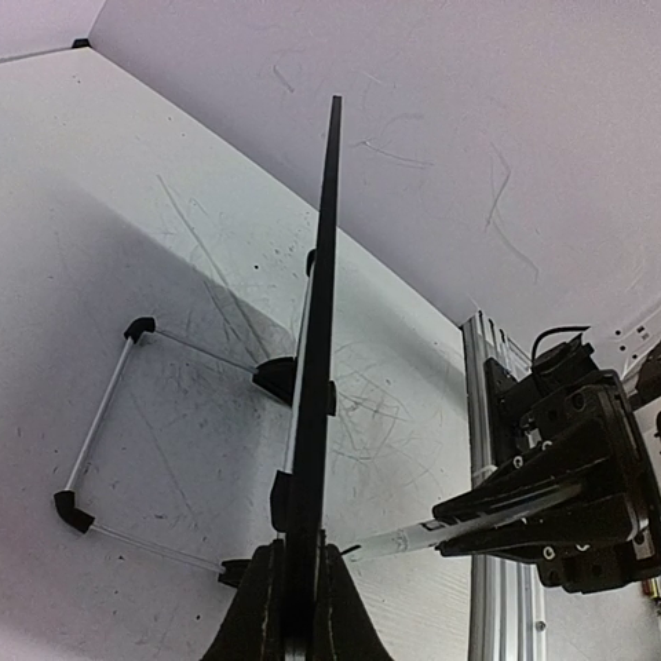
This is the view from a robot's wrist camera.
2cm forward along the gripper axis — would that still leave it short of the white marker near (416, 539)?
Yes

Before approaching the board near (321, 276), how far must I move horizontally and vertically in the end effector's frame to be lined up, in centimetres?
Right 0.5cm, up 4.4cm

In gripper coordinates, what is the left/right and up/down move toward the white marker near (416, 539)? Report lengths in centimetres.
Right 4.1cm, down 4.9cm

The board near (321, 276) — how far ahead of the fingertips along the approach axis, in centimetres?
5.8cm

